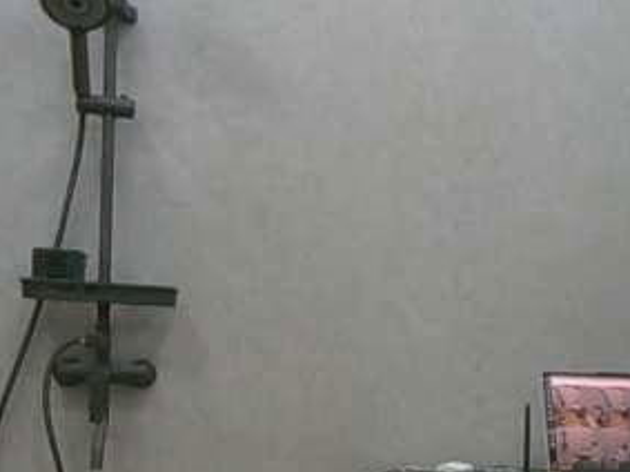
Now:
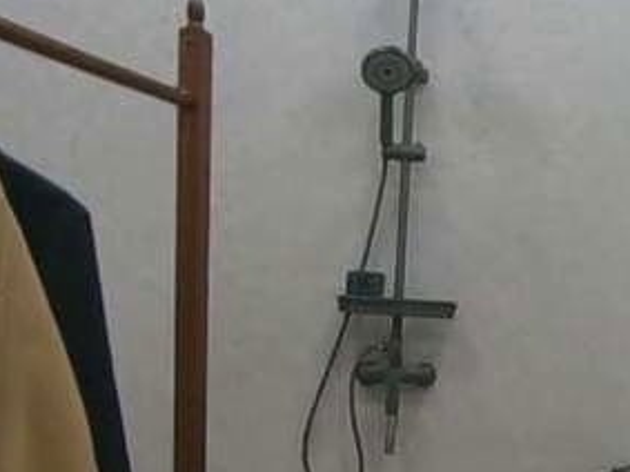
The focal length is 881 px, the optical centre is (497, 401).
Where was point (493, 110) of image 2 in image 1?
[217, 62]
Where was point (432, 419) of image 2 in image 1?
[152, 426]
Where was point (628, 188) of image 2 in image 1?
[379, 160]
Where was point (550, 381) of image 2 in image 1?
[295, 379]
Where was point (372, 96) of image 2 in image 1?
[61, 33]
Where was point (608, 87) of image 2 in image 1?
[354, 45]
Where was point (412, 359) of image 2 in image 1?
[125, 355]
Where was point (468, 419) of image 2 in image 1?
[197, 425]
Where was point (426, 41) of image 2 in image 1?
out of view
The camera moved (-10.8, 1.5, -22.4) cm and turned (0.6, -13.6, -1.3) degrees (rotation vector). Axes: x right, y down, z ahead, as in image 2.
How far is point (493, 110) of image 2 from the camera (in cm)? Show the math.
Match in image 1: (217, 62)
Lens distortion: small
Without the rotation = (217, 62) rotated by (-0.6, 13.6, 1.3) degrees = (443, 83)
Disparity in x = 443 - 493 = -50 px
Pixels from centre = 443 - 497 = -54 px
Depth = (focal length * move right - pixels from centre * move ahead) / disparity = (881 * (-10.8) - (-54) * (-22.4)) / (-50) = (-9514.8 - 1209.6) / (-50) = -10724.4 / (-50) = 214.5 cm
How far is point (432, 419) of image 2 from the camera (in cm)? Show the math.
Match in image 1: (152, 426)
Lens distortion: small
Without the rotation = (152, 426) rotated by (-0.6, 13.6, 1.3) degrees = (376, 428)
Disparity in x = 376 - 432 = -56 px
Pixels from centre = 376 - 497 = -121 px
Depth = (focal length * move right - pixels from centre * move ahead) / disparity = (881 * (-10.8) - (-121) * (-22.4)) / (-56) = (-9514.8 - 2710.4) / (-56) = -12225.2 / (-56) = 218.3 cm
